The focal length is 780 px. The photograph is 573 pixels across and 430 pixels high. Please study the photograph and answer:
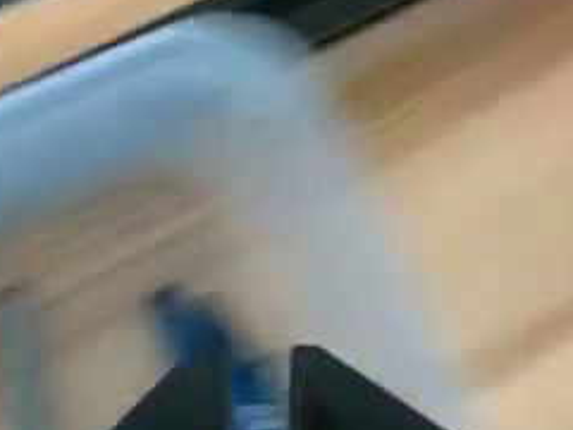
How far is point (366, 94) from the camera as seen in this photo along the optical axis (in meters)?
0.21

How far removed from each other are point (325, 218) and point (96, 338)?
6.4cm

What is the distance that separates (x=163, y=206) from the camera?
7.39 inches

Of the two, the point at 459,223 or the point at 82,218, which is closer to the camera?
the point at 82,218

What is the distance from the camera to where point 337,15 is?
0.661 ft

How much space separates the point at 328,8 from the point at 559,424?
120 millimetres

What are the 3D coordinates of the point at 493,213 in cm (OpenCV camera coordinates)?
(5.3, 0.0, 20.8)

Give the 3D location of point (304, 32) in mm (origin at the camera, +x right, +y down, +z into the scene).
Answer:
(4, -46, 198)

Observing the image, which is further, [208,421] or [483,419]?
[483,419]

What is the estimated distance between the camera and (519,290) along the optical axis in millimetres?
205

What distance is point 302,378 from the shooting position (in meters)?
0.09

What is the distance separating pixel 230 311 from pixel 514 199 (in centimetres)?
8.1

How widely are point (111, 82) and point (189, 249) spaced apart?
5.7cm

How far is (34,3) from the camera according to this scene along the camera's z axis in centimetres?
19.1

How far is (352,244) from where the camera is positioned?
0.647 feet

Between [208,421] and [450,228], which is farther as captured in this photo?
[450,228]

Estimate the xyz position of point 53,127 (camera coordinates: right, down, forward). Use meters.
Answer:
(-0.046, -0.017, 0.149)

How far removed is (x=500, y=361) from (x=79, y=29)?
0.14 meters

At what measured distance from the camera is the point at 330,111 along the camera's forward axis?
8.01 inches

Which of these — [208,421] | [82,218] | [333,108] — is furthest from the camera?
[333,108]

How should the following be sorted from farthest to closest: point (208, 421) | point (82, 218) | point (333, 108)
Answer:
point (333, 108) > point (82, 218) > point (208, 421)

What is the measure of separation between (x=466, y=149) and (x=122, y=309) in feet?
0.32

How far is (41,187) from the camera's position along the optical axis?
18.1 centimetres
